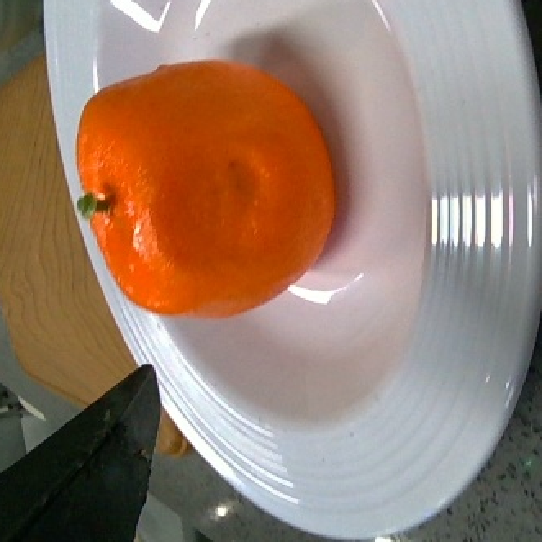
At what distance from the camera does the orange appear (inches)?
6.2 inches

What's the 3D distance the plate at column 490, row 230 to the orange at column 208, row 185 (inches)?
2.9 inches

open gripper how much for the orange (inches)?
2.7 inches

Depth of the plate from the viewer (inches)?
4.6 inches

